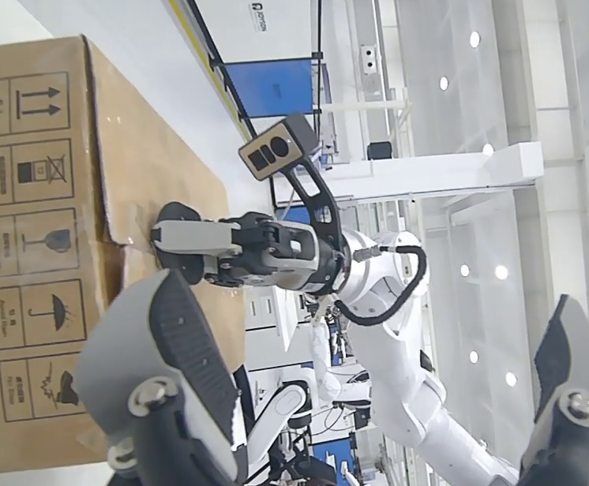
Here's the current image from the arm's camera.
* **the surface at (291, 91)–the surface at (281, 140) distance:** 4.65 meters
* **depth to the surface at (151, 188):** 0.29 meters
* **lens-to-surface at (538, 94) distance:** 4.34 meters
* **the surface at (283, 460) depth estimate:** 2.61 meters
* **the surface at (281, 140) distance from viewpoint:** 0.33 meters
